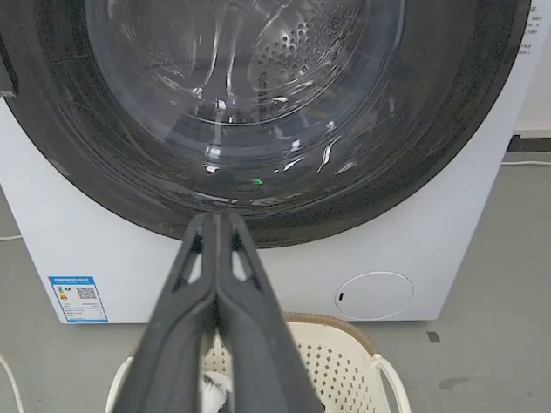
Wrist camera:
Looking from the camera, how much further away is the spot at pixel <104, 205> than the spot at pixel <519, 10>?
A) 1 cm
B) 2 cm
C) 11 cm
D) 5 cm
C) 11 cm
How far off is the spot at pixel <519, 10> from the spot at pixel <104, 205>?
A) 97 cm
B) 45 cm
B) 45 cm
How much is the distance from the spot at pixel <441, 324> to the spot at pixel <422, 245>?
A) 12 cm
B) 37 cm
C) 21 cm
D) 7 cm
C) 21 cm
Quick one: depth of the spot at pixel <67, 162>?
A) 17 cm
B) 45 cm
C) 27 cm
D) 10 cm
B) 45 cm
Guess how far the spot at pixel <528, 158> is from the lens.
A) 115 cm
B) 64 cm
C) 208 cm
A) 115 cm
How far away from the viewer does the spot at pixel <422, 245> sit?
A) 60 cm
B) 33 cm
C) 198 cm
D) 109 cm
A) 60 cm
